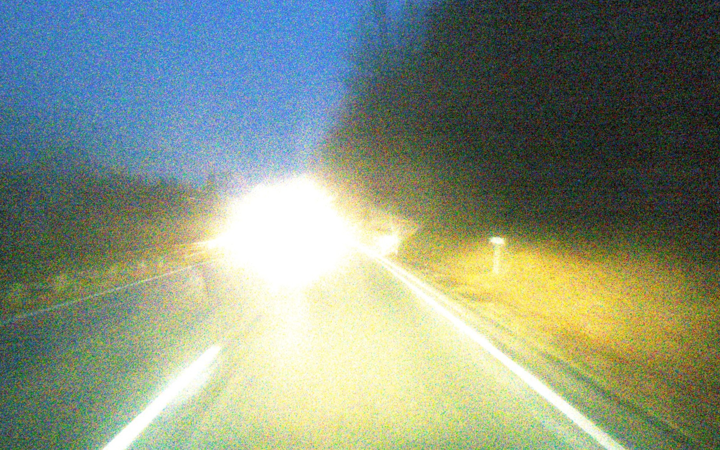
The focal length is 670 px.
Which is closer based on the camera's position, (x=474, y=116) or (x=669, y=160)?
(x=669, y=160)

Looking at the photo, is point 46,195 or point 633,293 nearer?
point 633,293

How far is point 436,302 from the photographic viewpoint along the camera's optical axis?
43.7ft

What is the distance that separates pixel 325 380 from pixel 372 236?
32.6 metres

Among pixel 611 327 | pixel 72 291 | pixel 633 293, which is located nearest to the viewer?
pixel 611 327

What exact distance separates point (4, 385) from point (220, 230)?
32274 millimetres

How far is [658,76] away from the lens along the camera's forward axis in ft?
48.4

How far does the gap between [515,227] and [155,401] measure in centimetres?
1599

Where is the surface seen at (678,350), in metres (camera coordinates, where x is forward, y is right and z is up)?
(7.17, 3.42, -1.28)

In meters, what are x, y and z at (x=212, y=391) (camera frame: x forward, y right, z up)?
(6.35, -1.40, -1.51)

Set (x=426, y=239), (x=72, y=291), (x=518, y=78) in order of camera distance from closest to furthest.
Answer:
(x=72, y=291) < (x=518, y=78) < (x=426, y=239)

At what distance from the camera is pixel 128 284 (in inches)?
639

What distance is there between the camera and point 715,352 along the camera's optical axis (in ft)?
22.0

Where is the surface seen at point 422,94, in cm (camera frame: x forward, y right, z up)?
(3495, 325, 652)

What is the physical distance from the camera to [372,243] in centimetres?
3938

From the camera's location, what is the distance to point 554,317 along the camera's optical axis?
10252 mm

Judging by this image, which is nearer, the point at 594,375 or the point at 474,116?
the point at 594,375

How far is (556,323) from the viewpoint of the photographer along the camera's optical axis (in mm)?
9937

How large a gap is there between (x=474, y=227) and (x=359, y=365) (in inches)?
820

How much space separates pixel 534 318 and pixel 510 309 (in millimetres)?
920

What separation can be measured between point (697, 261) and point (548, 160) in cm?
1477

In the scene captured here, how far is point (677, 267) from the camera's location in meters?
9.36

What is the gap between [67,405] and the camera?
5659mm
